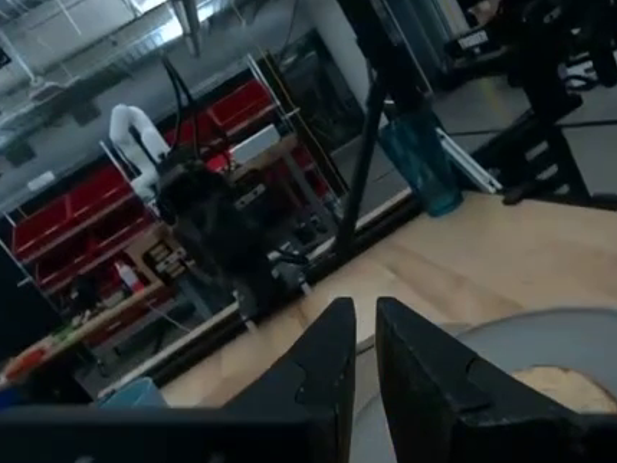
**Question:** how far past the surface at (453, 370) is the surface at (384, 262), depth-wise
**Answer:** Approx. 0.631 m

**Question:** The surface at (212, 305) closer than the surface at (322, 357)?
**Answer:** No

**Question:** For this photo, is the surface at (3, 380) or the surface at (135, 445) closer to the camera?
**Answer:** The surface at (135, 445)

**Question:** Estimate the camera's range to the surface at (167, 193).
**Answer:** Approx. 0.614 m

